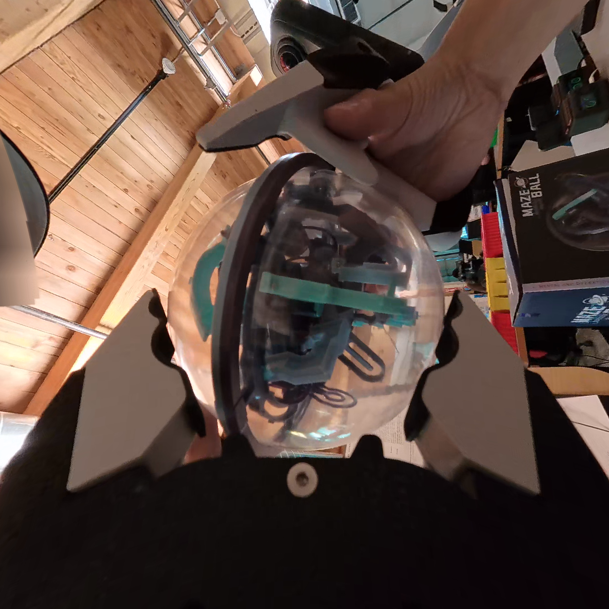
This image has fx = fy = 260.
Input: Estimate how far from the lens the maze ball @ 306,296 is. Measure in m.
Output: 0.094
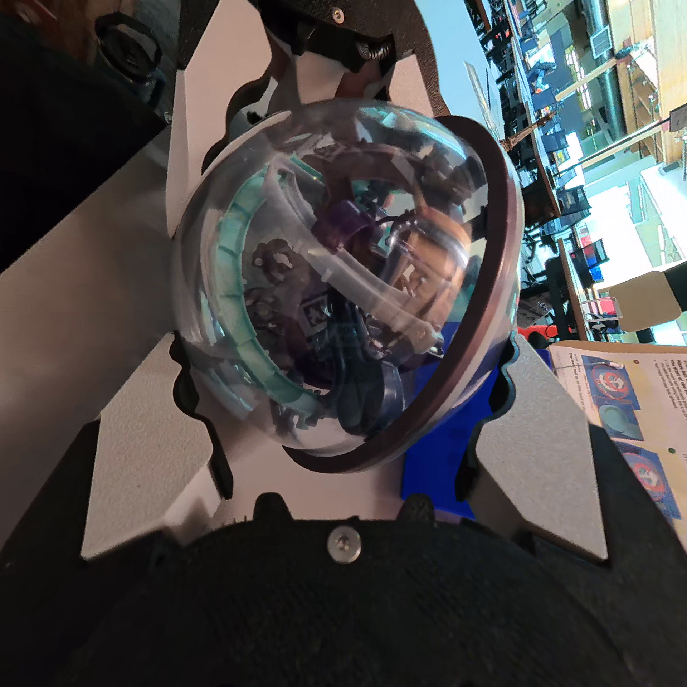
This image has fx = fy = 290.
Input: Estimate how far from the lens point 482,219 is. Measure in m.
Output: 0.088
